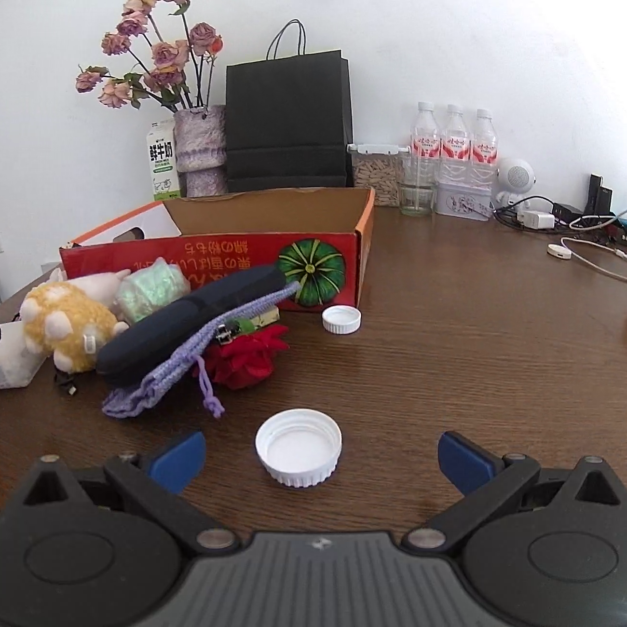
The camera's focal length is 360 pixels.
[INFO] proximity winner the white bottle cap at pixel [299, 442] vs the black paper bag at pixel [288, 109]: the white bottle cap
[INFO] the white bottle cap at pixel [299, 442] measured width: 0.04 metres
